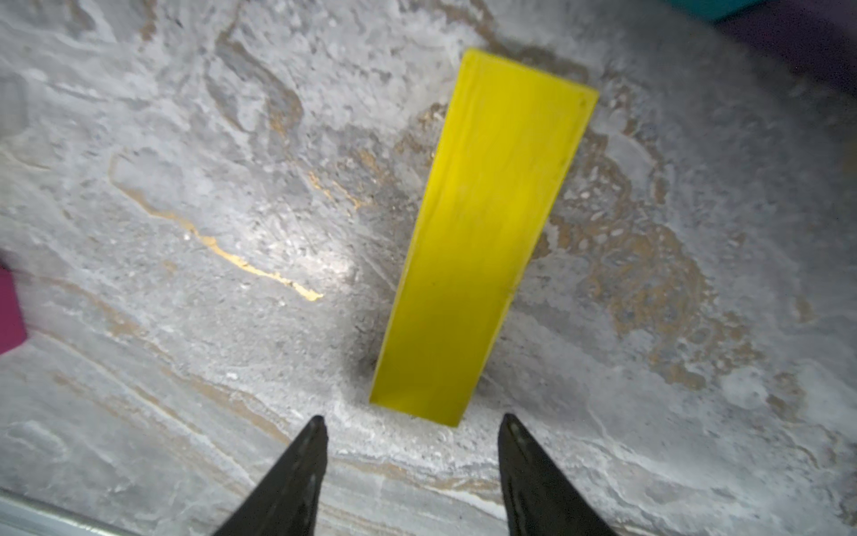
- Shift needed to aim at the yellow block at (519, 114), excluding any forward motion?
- 2.1 cm to the right; 8.6 cm up
